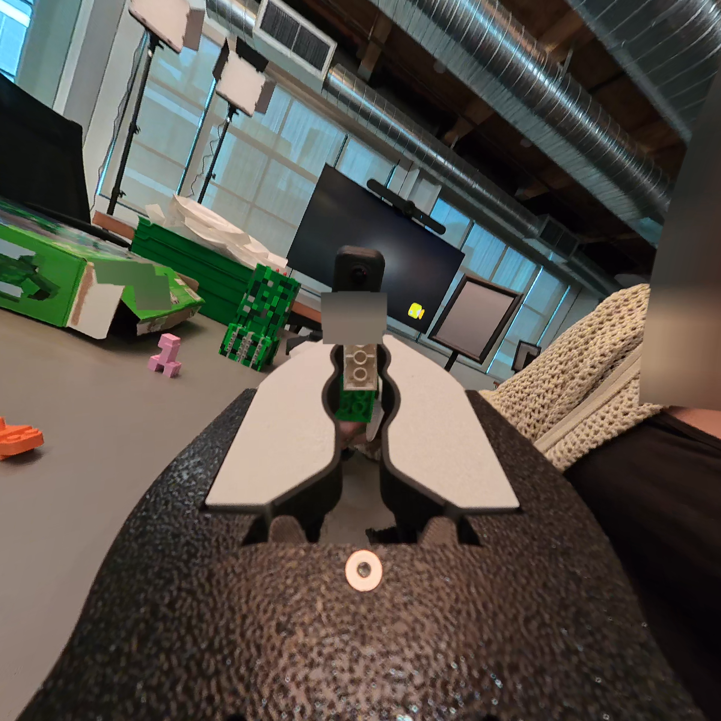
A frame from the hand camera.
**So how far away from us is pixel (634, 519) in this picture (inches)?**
Roughly 10.1 inches.

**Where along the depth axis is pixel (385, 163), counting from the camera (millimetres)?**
Its depth is about 4088 millimetres.

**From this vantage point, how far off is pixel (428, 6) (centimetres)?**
Its depth is about 190.5 centimetres.

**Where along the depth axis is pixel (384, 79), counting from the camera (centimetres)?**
About 332.3 centimetres from the camera.

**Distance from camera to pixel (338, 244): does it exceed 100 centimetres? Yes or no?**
Yes.

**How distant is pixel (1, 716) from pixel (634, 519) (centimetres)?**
Approximately 37.7 centimetres.

